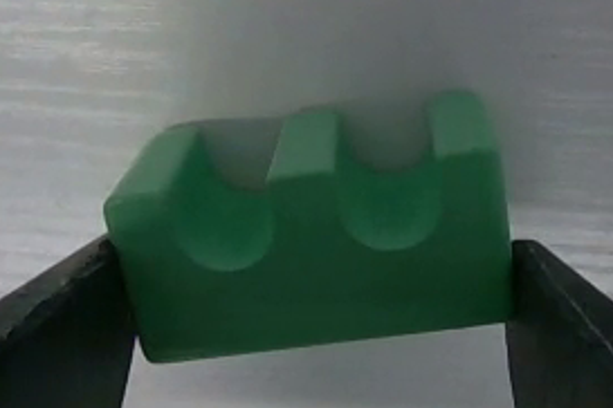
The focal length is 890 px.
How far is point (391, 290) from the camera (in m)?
0.134
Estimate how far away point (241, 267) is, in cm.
13.4
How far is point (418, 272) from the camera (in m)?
0.133
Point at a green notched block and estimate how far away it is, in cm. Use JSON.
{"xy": [346, 249], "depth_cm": 13.2}
